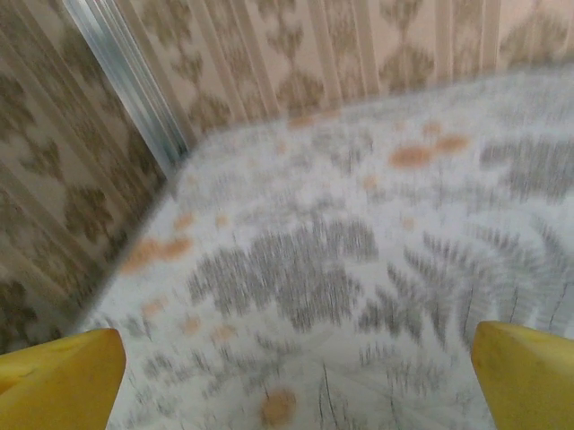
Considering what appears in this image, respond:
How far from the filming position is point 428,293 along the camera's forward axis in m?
0.22

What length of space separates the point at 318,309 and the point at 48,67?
1.279ft

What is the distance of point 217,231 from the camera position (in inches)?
13.17

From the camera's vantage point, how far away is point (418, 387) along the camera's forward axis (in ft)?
0.60

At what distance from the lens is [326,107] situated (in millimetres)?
484

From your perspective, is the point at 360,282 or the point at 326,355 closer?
the point at 326,355

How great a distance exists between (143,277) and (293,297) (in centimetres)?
14.8

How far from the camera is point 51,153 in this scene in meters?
0.37

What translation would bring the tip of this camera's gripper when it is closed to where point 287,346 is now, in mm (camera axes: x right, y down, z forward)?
(-3, 49, 128)

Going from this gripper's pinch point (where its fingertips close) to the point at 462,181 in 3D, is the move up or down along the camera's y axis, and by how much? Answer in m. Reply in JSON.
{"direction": "up", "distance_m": 0.063}

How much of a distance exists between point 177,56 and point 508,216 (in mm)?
443

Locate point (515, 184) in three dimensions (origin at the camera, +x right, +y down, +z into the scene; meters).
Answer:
(0.177, -0.024, 0.273)

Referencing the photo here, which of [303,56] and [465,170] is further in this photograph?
[303,56]

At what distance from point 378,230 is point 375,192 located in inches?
1.98

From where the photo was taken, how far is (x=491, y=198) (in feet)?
0.88

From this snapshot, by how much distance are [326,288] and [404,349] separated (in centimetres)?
6.8

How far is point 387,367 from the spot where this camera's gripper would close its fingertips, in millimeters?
124

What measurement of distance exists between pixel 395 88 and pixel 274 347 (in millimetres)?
378

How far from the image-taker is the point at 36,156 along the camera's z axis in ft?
1.16

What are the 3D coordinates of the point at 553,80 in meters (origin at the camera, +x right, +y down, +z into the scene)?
(0.286, -0.147, 0.375)

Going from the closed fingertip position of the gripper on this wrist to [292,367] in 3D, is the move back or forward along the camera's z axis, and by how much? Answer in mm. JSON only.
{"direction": "forward", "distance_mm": 116}

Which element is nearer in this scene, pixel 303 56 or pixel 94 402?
pixel 94 402

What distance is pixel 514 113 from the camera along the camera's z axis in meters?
0.35

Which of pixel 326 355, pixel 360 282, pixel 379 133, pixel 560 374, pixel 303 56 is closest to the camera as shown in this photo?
pixel 560 374

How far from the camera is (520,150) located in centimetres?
30.2

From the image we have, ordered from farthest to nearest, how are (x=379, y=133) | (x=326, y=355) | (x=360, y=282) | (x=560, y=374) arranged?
1. (x=379, y=133)
2. (x=360, y=282)
3. (x=326, y=355)
4. (x=560, y=374)

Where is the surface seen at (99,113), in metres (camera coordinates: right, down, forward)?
(-0.242, -0.130, 0.439)
